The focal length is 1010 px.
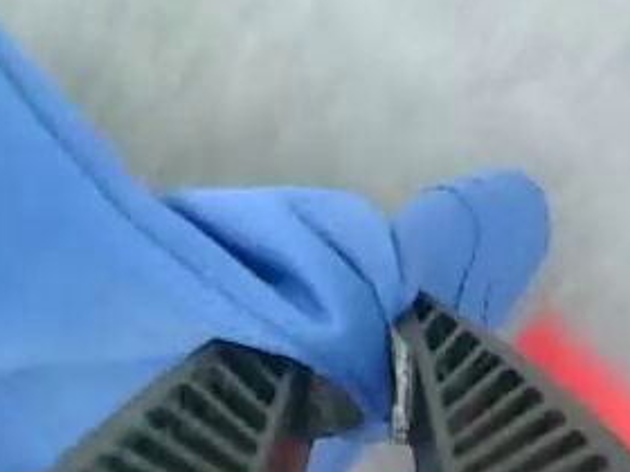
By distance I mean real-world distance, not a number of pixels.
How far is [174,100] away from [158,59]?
0.059 feet

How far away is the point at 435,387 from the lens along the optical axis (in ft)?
0.372

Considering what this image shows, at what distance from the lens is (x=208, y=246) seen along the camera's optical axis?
125 millimetres

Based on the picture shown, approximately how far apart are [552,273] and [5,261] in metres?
0.323

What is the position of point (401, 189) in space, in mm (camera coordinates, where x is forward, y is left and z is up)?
(422, -36, 19)

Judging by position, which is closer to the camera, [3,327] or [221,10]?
[3,327]

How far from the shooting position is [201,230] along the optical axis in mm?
129

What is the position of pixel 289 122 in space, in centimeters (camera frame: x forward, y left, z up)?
(41.6, 1.1, 4.6)

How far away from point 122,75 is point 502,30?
0.570 feet

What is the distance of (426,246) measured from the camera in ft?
0.497

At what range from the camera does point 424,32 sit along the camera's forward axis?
0.446 metres

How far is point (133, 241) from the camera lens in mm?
126

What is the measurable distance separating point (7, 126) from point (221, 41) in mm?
290

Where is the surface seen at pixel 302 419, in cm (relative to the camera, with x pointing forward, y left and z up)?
(12.0, 0.1, -2.1)

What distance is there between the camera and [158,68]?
1.336ft

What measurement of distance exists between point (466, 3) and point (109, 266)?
35.9 cm

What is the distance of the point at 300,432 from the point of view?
0.386 ft

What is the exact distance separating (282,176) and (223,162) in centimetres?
2.4

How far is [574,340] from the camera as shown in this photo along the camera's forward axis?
0.424 metres
